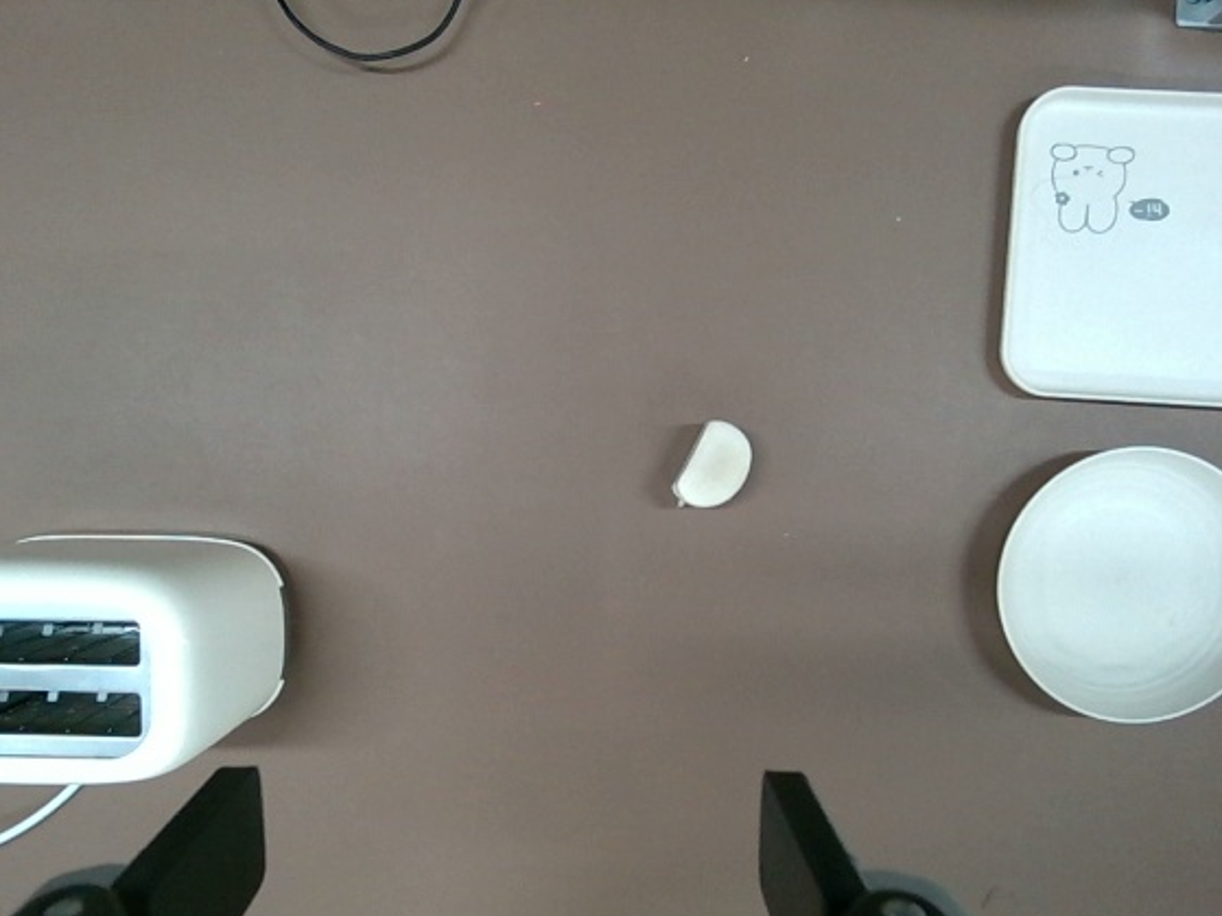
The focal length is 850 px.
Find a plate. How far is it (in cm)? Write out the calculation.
Pixel: (1129, 567)
Edges: (1126, 449), (1126, 722)
Size in pixels = 722 − 449 = 273 px
True size ≈ 20.2 cm
Distance from the camera = focal length × true size ÷ size in pixels = 850 × 20.2 ÷ 273 = 62.9 cm
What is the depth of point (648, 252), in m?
0.624
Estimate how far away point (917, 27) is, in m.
0.612
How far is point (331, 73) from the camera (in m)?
0.622
